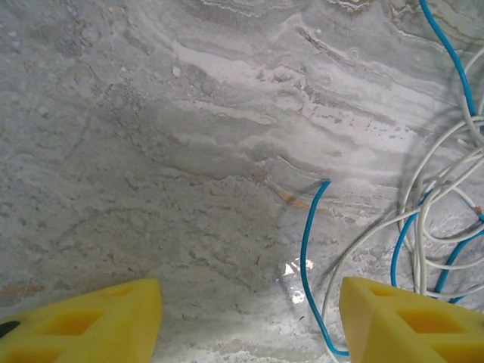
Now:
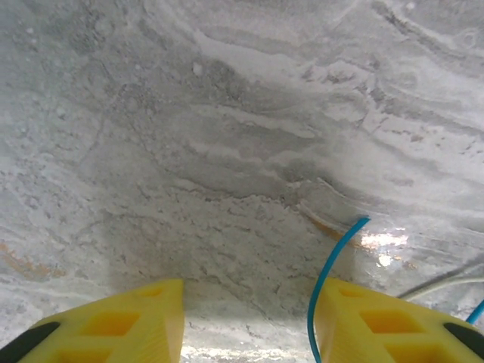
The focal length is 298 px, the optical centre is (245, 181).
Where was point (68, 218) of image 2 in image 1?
[48, 222]
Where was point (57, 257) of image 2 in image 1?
[32, 270]
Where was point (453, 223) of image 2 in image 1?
[370, 181]
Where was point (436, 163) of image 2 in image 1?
[352, 138]
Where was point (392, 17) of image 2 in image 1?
[309, 37]
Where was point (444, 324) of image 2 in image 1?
on the gripper
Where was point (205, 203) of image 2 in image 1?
[189, 188]
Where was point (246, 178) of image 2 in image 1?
[223, 161]
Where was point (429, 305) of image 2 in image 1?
[368, 251]
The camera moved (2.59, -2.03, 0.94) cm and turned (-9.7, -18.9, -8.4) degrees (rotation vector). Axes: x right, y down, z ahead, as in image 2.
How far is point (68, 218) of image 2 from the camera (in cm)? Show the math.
Same point in image 1: (48, 222)
Lens distortion: small
With the camera's turn undone = (48, 222) rotated by (9.7, 18.9, 8.4) degrees = (168, 150)
Parallax in x = 168 - 68 = 100 px
Pixels from centre = 168 - 245 = -77 px
Depth = (focal length * move right - pixels from centre * move ahead) / parallax = (298 * 2.59 - (-77) * 0.94) / 100 = (771.82 - (-72.38)) / 100 = 844.2 / 100 = 8.4 cm
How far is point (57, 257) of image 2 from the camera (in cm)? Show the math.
Same point in image 1: (32, 270)
Lens distortion: small
With the camera's turn undone = (32, 270) rotated by (9.7, 18.9, 8.4) degrees = (154, 188)
Parallax in x = 154 - 57 = 97 px
Pixels from centre = 154 - 245 = -91 px
Depth = (focal length * move right - pixels from centre * move ahead) / parallax = (298 * 2.59 - (-91) * 0.94) / 97 = (771.82 - (-85.54)) / 97 = 857.36 / 97 = 8.8 cm
